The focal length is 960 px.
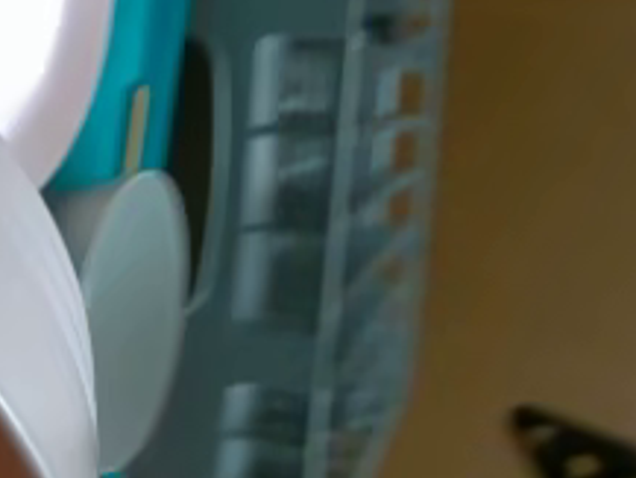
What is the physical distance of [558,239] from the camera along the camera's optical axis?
1130 millimetres

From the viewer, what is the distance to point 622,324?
3.705ft

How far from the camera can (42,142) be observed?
1.133ft

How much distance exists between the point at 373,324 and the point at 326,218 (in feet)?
1.041

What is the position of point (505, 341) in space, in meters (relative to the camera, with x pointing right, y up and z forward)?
(0.200, -0.112, 1.144)

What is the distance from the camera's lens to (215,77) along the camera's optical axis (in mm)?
509

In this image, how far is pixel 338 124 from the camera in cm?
50.7

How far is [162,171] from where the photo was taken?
0.517m

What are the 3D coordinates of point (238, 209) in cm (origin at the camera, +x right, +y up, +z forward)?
(-4.3, 1.6, 51.9)

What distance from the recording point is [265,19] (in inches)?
19.72

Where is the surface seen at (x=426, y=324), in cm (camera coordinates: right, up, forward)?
(11.7, -9.6, 115.7)

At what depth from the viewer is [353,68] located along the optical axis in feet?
1.663

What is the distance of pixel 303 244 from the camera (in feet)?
1.703
